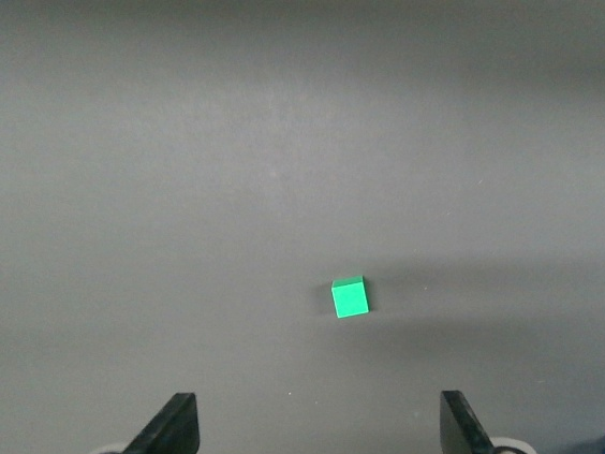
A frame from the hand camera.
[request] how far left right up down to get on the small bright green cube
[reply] right 0.5 in, up 0.0 in
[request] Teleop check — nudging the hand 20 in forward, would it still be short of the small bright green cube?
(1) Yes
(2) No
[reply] 2
